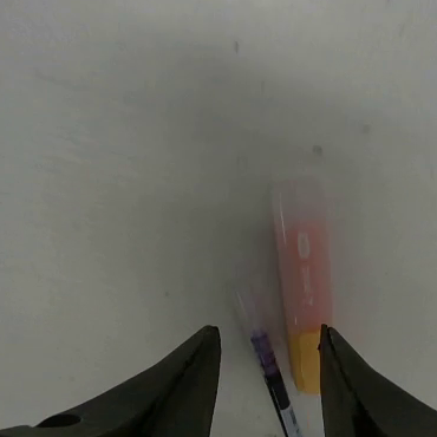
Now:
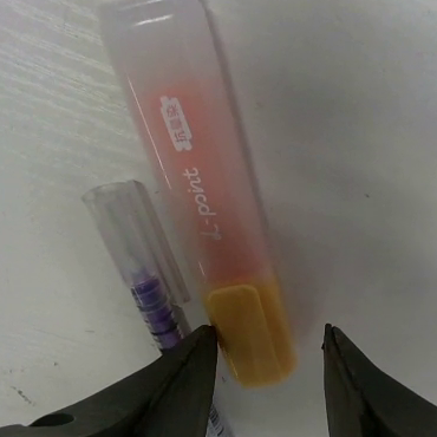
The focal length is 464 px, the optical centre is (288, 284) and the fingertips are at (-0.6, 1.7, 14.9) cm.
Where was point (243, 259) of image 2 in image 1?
[320, 315]
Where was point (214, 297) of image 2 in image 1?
[302, 339]
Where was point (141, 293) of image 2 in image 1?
[257, 341]
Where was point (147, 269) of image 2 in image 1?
[262, 327]
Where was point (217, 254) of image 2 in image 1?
[308, 314]
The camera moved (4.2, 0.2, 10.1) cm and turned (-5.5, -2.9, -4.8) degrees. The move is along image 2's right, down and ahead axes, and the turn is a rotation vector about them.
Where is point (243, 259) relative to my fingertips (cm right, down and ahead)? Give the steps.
In image 1: (320, 315)
Lens distortion: small
With the camera's turn undone = (320, 315) rotated by (5.5, 2.9, 4.8) degrees = (343, 274)
Shift in x = 343 − 243 = 100 px
Pixels from centre = 343 − 288 = 55 px
Depth = (focal length × move right − pixels from centre × move ahead) ÷ shift = (464 × 4.2 − 55 × 10.1) ÷ 100 = (1948.8 − 555.5) ÷ 100 = 1393.3 ÷ 100 = 13.9 cm
Right of the camera = (x − centre x) × depth ÷ focal length = (243 − 288) × 13.9 ÷ 464 = -1.3 cm
Down from the camera = (y − centre y) × depth ÷ focal length = (259 − 284) × 13.9 ÷ 464 = -0.7 cm
From the fingertips = (right, down, depth) − fingertips = (-1.3, -0.7, 13.9) − (-0.6, 1.7, 14.9) = (-0.7, -2.4, -1.0) cm
Is that point where the fingertips would close? no
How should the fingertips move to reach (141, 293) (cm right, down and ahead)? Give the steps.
In image 1: (257, 341)
Lens distortion: small
With the camera's turn undone = (257, 341) rotated by (5.5, 2.9, 4.8) degrees = (278, 294)
Shift in x = 278 − 141 = 137 px
Pixels from centre = 278 − 288 = -10 px
Depth = (focal length × move right − pixels from centre × move ahead) ÷ shift = (464 × 4.2 − (-10) × 10.1) ÷ 137 = (1948.8 − (-101)) ÷ 137 = 2049.8 ÷ 137 = 15.0 cm
Right of the camera = (x − centre x) × depth ÷ focal length = (141 − 288) × 15.0 ÷ 464 = -4.8 cm
Down from the camera = (y − centre y) × depth ÷ focal length = (293 − 284) × 15.0 ÷ 464 = 0.3 cm
From the fingertips = (right, down, depth) − fingertips = (-4.8, 0.3, 15.0) − (-0.6, 1.7, 14.9) = (-4.2, -1.4, 0.1) cm
Is that point where the fingertips would close? maybe
